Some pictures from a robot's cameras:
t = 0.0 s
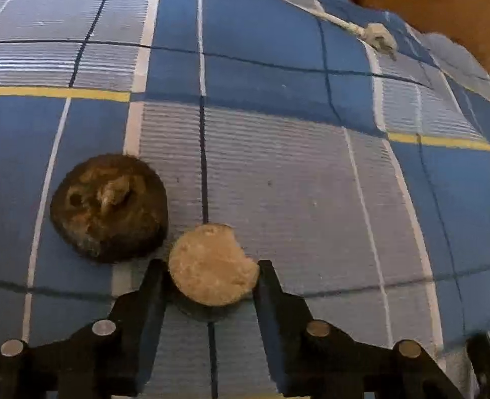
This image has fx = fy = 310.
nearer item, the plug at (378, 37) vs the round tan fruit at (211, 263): round tan fruit
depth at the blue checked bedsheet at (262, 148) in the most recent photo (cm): 16.6
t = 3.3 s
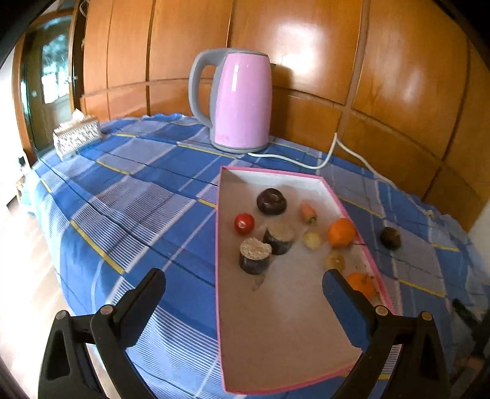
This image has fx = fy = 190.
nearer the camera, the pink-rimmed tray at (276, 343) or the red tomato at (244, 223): pink-rimmed tray
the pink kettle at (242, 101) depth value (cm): 33.6
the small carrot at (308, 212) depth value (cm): 25.8
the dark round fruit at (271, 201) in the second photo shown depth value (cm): 25.5
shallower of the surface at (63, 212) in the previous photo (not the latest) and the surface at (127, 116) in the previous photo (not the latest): surface at (63, 212) in the previous photo (not the latest)
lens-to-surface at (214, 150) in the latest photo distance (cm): 41.4
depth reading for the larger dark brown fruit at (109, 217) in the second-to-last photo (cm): 10.2
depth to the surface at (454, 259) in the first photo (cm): 17.8
